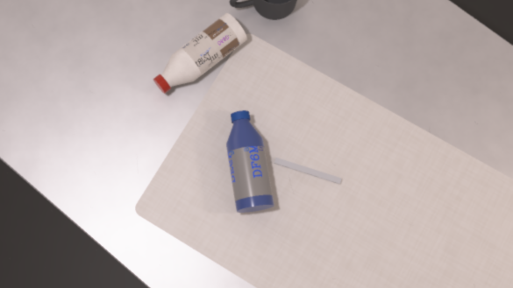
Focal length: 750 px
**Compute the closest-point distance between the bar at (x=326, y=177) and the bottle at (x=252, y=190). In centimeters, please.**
1.9

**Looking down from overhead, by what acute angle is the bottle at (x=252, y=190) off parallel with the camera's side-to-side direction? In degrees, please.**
81

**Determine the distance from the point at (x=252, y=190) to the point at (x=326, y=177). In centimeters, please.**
13.3

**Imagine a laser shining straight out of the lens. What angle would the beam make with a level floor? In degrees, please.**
77

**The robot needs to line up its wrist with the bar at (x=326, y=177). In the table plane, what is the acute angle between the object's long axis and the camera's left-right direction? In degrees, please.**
18

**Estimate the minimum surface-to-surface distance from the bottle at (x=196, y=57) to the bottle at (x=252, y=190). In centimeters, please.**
8.2

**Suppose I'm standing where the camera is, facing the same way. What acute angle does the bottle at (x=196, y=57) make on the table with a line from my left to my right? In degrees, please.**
40

